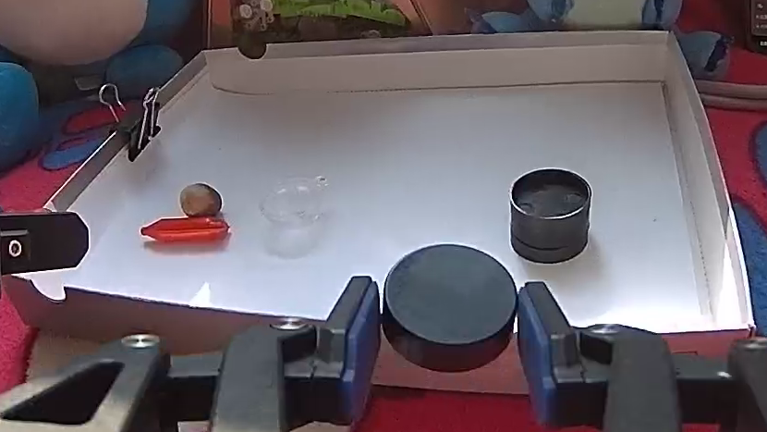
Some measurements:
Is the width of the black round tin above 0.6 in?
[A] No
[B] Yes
[B] Yes
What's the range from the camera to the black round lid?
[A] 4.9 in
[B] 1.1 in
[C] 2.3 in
[A] 4.9 in
